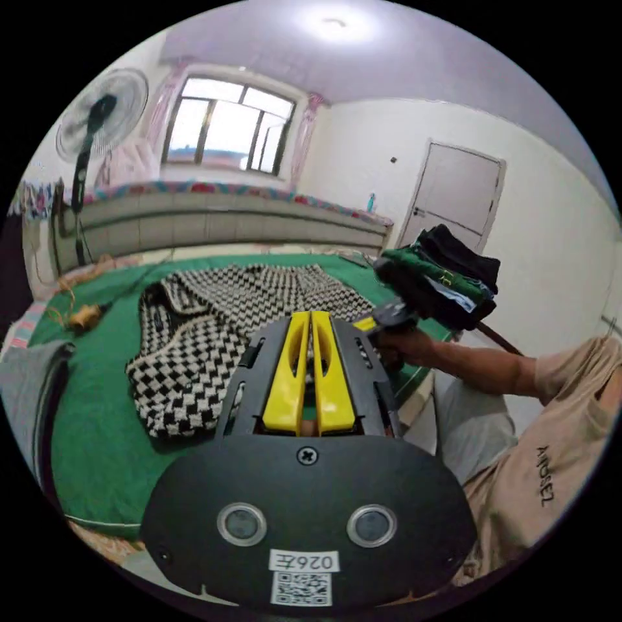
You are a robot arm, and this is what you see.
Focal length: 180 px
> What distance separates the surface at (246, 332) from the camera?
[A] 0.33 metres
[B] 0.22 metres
[A]
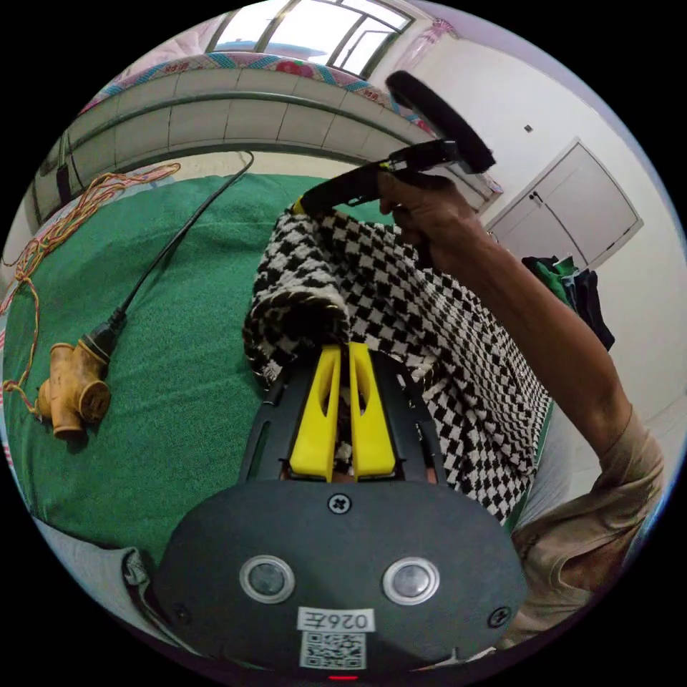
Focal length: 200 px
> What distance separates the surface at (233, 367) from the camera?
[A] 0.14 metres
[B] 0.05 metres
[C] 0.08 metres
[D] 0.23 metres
[A]
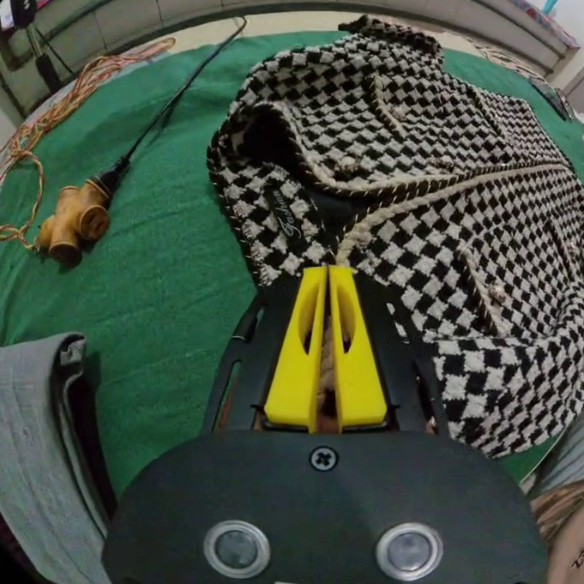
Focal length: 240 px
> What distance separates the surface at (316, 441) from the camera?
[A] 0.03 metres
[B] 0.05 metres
[B]
